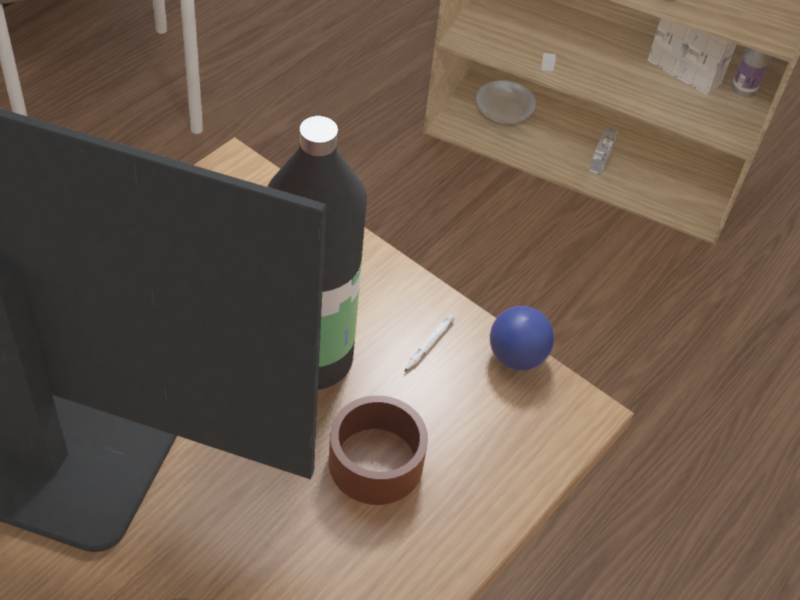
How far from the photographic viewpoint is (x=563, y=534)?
6.847ft

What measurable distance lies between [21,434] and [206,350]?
24.9 centimetres

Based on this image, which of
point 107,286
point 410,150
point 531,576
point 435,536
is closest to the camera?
point 107,286

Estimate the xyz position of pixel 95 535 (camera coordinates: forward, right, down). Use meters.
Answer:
(1.013, -0.270, 0.209)

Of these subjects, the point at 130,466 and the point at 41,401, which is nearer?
the point at 41,401

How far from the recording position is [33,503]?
1027 mm

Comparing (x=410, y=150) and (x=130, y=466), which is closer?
(x=130, y=466)

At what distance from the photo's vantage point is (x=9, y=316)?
2.839 ft

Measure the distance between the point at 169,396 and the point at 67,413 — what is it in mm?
209

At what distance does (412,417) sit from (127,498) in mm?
271

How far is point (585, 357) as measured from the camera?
2347 mm

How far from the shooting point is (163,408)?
0.946 m

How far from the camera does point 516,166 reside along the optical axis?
267.5cm

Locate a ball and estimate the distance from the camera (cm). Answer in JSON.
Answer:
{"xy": [521, 338], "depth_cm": 113.0}

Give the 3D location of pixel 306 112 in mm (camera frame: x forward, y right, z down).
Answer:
(2743, -225, -451)

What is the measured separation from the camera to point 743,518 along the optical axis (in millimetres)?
2139

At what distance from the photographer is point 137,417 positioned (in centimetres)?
97.1

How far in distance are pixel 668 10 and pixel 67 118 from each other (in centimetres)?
137.7
